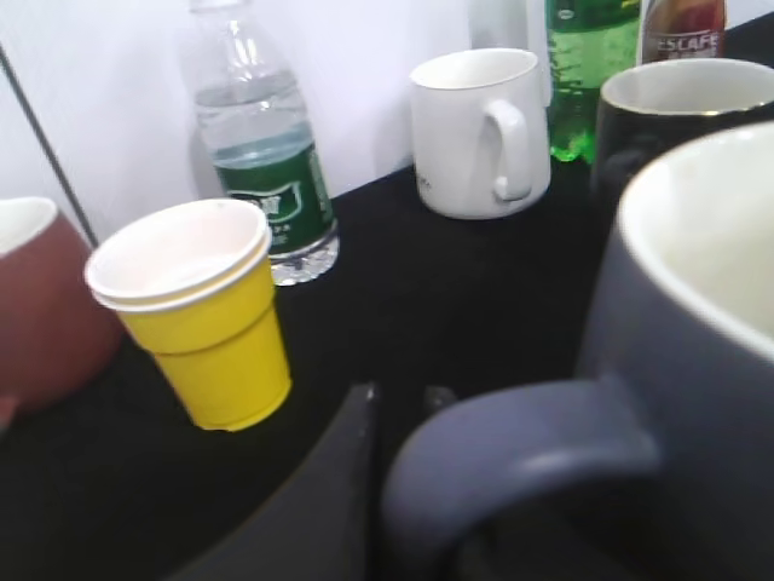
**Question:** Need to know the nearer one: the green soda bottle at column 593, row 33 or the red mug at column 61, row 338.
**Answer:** The red mug.

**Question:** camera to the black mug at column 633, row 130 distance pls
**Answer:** Around 27.6 cm.

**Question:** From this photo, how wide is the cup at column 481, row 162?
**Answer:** Around 8.3 cm.

